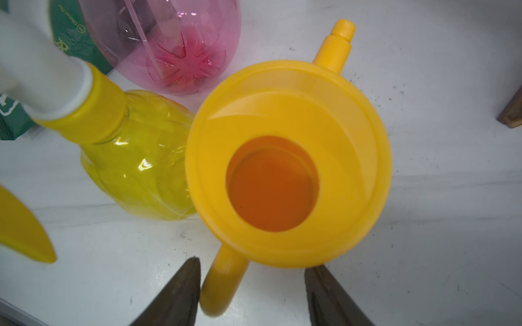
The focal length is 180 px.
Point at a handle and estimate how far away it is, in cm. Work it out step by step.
Position in the image: (229, 266)
Edges: (206, 275), (236, 289)
Size in the image = sqrt((236 - 206)^2 + (289 - 275)^2) = 33 px
Physical size ≈ 1.5 cm
Depth = focal length * physical size / size in the image = 180 * 1.5 / 33 = 8.2 cm
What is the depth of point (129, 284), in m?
0.179
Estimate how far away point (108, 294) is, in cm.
17.8
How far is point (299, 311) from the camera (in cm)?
16.6
